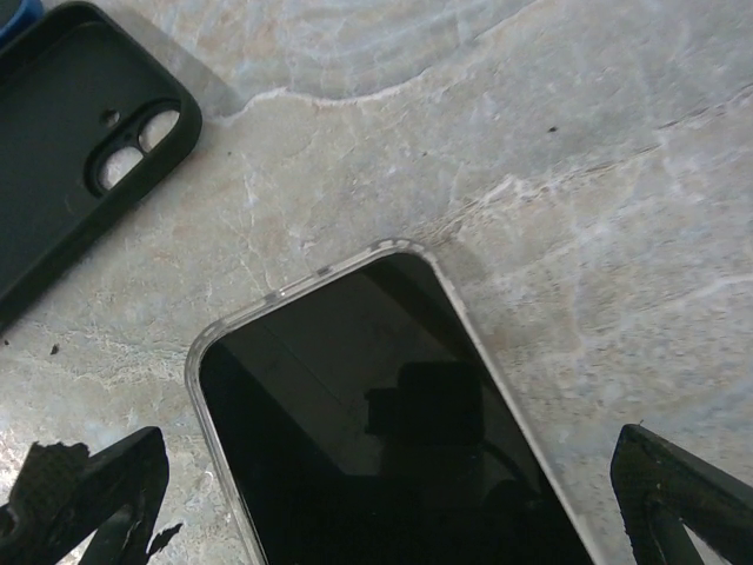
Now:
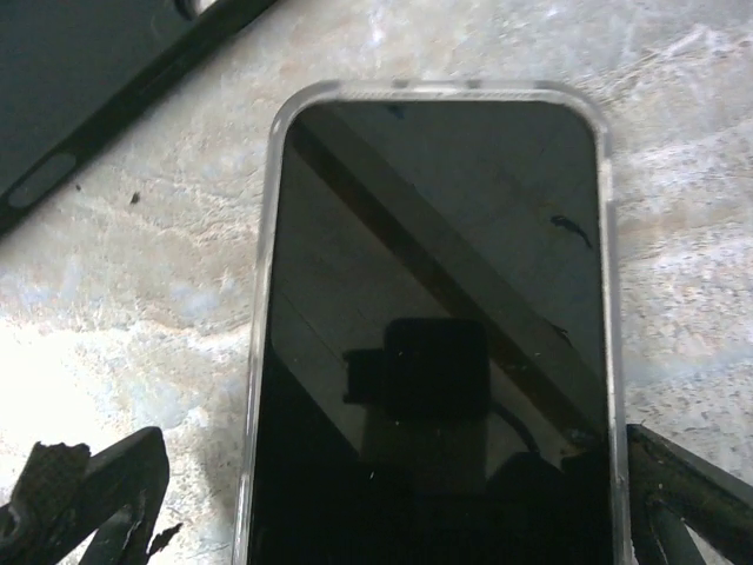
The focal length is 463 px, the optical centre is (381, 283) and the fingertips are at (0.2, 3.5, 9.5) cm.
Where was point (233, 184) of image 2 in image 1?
[136, 332]
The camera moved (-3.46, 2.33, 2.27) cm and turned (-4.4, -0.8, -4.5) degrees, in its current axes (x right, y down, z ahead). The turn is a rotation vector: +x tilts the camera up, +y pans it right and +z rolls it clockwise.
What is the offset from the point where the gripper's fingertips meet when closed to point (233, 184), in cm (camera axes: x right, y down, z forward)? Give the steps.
In image 1: (136, 332)
Lens distortion: small
Corrected for the turn = (136, 332) rotated by (4.4, 0.8, 4.5) degrees = (143, 277)
Disparity in y = 277 - 184 = 93 px
Pixels from centre = 277 - 283 = -6 px
Depth = (focal length · move down - pixels from centre · move ahead) / disparity = (463 · 2.33 - (-6) · 2.27) / 93 = (1078.79 - (-13.62)) / 93 = 1092.41 / 93 = 11.7 cm
Right of the camera = (x - centre x) · depth / focal length = (233 - 381) · 11.7 / 463 = -3.7 cm
Down from the camera = (y - centre y) · depth / focal length = (184 - 283) · 11.7 / 463 = -2.5 cm
Offset = (right, down, depth) - fingertips = (-3.7, -2.5, 11.7) - (0.2, 3.5, 9.5) = (-3.9, -6.0, 2.2) cm
Between the fingers? no
